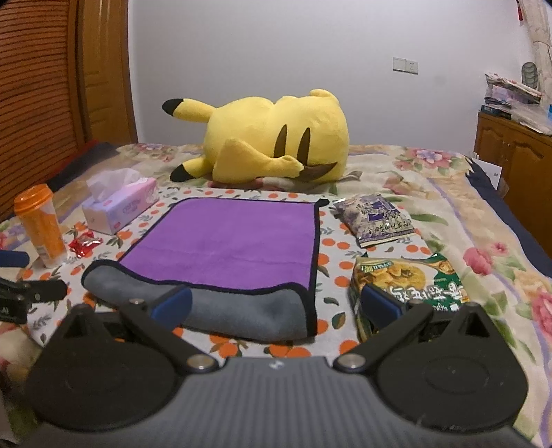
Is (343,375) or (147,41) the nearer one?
(343,375)

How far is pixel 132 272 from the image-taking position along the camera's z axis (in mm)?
309

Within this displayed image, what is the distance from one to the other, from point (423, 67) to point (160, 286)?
1.80 m

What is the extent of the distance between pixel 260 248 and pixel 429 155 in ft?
2.64

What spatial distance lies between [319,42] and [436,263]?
157.2 centimetres

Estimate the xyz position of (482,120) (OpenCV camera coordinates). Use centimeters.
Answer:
(140.5, -70.9, 121.5)

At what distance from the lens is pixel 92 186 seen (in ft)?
1.26

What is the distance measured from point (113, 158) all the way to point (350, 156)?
88.1 cm

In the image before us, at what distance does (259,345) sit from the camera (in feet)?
0.79

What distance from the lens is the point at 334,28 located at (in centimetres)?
123.5

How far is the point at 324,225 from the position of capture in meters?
0.44

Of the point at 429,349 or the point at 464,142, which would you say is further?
the point at 464,142

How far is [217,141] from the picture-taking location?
24.06 inches

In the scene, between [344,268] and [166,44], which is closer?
[344,268]

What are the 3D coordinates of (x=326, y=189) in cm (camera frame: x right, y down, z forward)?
(12.7, -8.8, 63.9)

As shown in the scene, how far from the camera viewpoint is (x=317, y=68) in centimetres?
140.0

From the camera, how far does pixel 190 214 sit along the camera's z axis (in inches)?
18.78

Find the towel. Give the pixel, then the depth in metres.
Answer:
[227, 238], 0.407 metres
